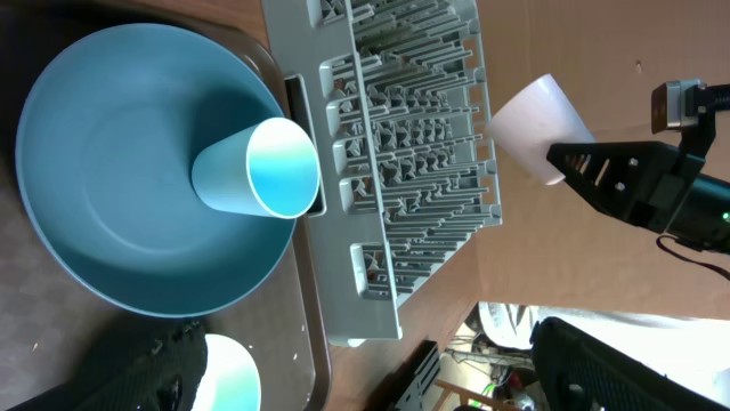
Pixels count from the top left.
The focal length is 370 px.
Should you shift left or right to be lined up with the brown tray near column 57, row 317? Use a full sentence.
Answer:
Measured against the claw, the brown tray near column 57, row 317 lies left.
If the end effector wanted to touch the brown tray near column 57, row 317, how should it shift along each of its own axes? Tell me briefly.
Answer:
Move 19.3 cm left, 9.1 cm down and 10.4 cm forward.
